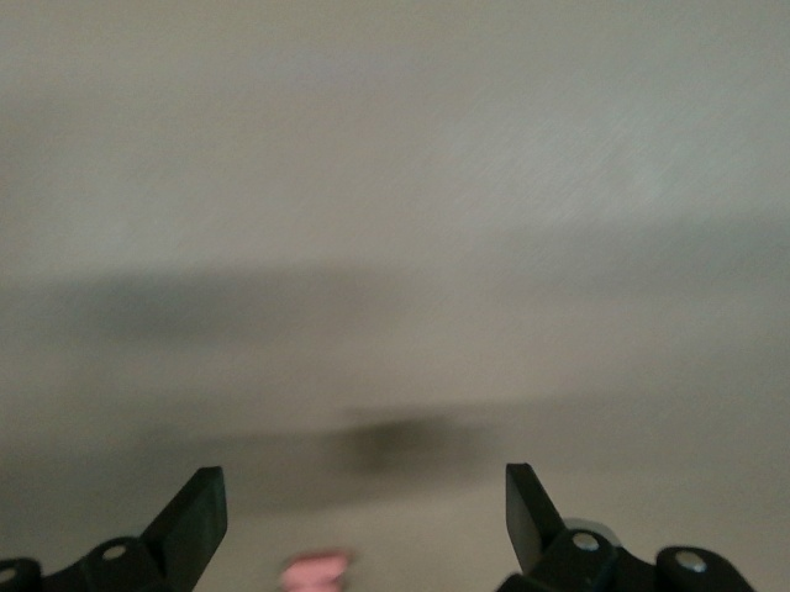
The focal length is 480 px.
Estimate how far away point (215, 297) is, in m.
0.200
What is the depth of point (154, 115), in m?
0.191
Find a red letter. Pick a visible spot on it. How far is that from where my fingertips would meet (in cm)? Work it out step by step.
Where the fingertips would meet: pixel (366, 471), depth ≈ 16.4 cm
Red letter: pixel (315, 571), depth ≈ 20.8 cm
Forward = object depth − fingertip depth = 20.8 − 16.4 = 4.4 cm
Right of the fingertips ≈ -2.5 cm
Down from the fingertips ≈ 6.1 cm
Distance = √(forward² + right² + down²) = √(4.4² + (-2.5)² + 6.1²) = 7.9 cm
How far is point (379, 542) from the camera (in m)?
0.213
